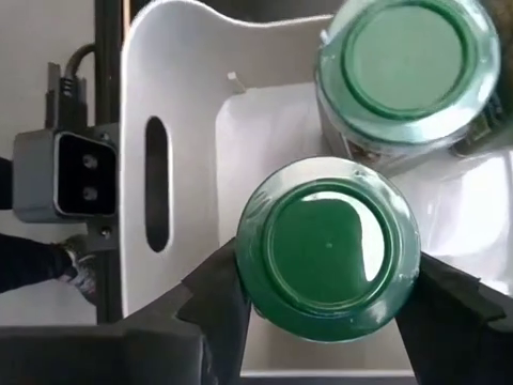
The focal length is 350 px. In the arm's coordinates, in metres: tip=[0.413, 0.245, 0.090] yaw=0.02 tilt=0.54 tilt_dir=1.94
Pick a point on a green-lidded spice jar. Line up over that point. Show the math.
Green-lidded spice jar: at (327, 248)
Going straight down, the gripper lands at: (320, 253)
Gap right in the picture ≈ 0.005 m
Gap up in the picture ≈ 0.002 m
Picture right, in the arm's axes = (cos(yaw), sin(yaw)) = (cos(0.02), sin(0.02)) = (1.000, 0.020)
Picture up, in the arm's axes = (-sin(yaw), cos(yaw)) = (-0.020, 1.000)
Move = gap right * picture right + gap up * picture up = 0.005 * (1.000, 0.020) + 0.002 * (-0.020, 1.000) = (0.005, 0.002) m
Target = tip + move = (0.413, 0.245) + (0.005, 0.002) = (0.418, 0.247) m
Distance to move = sqrt(0.005^2 + 0.002^2) = 0.005 m
Lined up already (within 0.02 m)? 0.005 < 0.02, so yes
